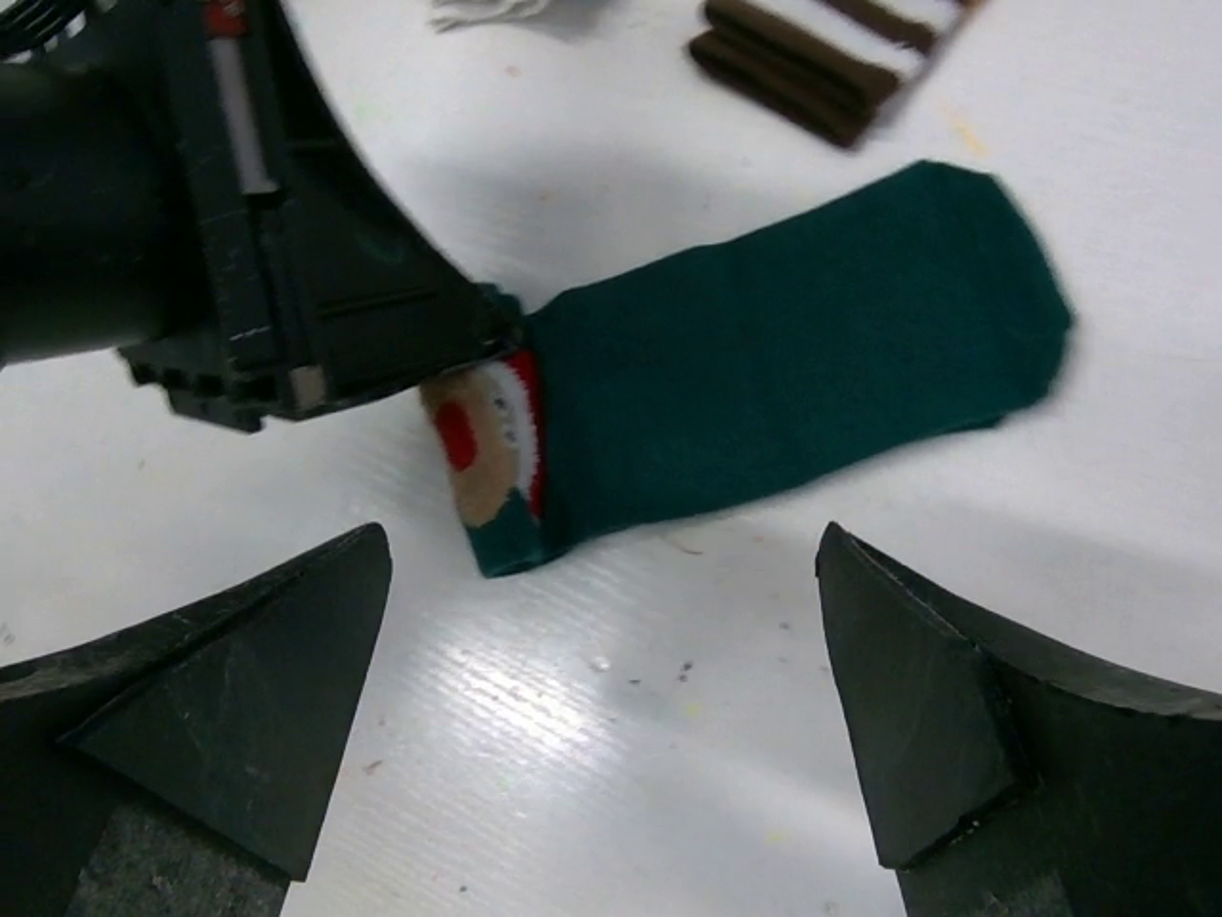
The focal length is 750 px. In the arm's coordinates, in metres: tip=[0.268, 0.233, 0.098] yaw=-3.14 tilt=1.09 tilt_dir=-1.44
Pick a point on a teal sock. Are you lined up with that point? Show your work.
Teal sock: pixel (707, 381)
Where the gripper would land if it went straight down: (681, 570)
Error right in the image ~ 0.010 m
Error up in the image ~ 0.060 m
Image right, in the arm's axes = (cos(yaw), sin(yaw)) = (cos(-3.14), sin(-3.14)) = (-1.000, -0.002)
Image up, in the arm's axes = (-sin(yaw), cos(yaw)) = (0.002, -1.000)
Move = error right * image right + error up * image up = 0.010 * (-1.000, -0.002) + 0.060 * (0.002, -1.000) = (-0.010, -0.060) m
Goal = tip + move = (0.268, 0.233) + (-0.010, -0.060) = (0.258, 0.173) m
Distance to move = sqrt((-0.010)**2 + (-0.060)**2) = 0.061 m
Lined up (within 0.02 m)? 0.061 >= 0.02, so no
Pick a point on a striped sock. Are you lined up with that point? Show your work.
Striped sock: pixel (825, 62)
Where the gripper would land if it went straight down: (681, 570)
Error right in the image ~ 0.051 m
Error up in the image ~ 0.161 m
Image right, in the arm's axes = (cos(yaw), sin(yaw)) = (cos(-3.14), sin(-3.14)) = (-1.000, -0.002)
Image up, in the arm's axes = (-sin(yaw), cos(yaw)) = (0.002, -1.000)
Move = error right * image right + error up * image up = 0.051 * (-1.000, -0.002) + 0.161 * (0.002, -1.000) = (-0.051, -0.161) m
Goal = tip + move = (0.268, 0.233) + (-0.051, -0.161) = (0.217, 0.072) m
Distance to move = sqrt((-0.051)**2 + (-0.161)**2) = 0.169 m
Lined up (within 0.02 m)? 0.169 >= 0.02, so no
